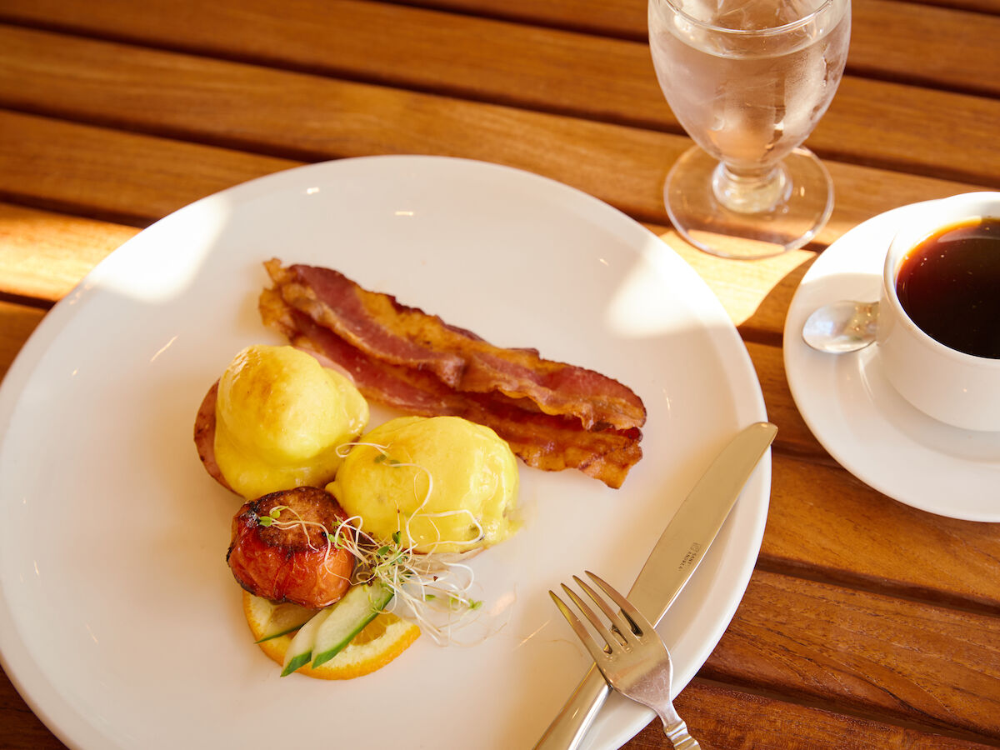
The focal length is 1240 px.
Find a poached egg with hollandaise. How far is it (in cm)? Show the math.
Location: (430, 484)
Edge pixels: (336, 474), (516, 494)
Apparent span = sqrt((516 - 336)^2 + (494 - 474)^2) = 181 px
Physical span ≈ 6.8 cm
Distance = focal length * physical span / apparent span = 1240 * 6.8 / 181 = 46.6 cm
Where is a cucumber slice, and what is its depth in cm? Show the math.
Location: (349, 619)
Edge pixels: (313, 666), (382, 584)
Apparent span = sqrt((382 - 313)^2 + (666 - 584)^2) = 107 px
Physical span ≈ 3.9 cm
Distance = focal length * physical span / apparent span = 1240 * 3.9 / 107 = 45.2 cm
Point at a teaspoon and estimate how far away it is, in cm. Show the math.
Location: (841, 326)
Edge pixels: (802, 337), (877, 317)
Apparent span = sqrt((877 - 802)^2 + (337 - 317)^2) = 78 px
Physical span ≈ 3.1 cm
Distance = focal length * physical span / apparent span = 1240 * 3.1 / 78 = 49.3 cm
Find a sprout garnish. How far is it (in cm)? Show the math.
Location: (400, 563)
Edge pixels: (276, 507), (474, 615)
Apparent span = sqrt((474 - 276)^2 + (615 - 507)^2) = 226 px
Physical span ≈ 8.4 cm
Distance = focal length * physical span / apparent span = 1240 * 8.4 / 226 = 46.1 cm
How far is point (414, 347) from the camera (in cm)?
52.7
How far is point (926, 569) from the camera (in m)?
0.472
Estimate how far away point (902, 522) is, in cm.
48.2
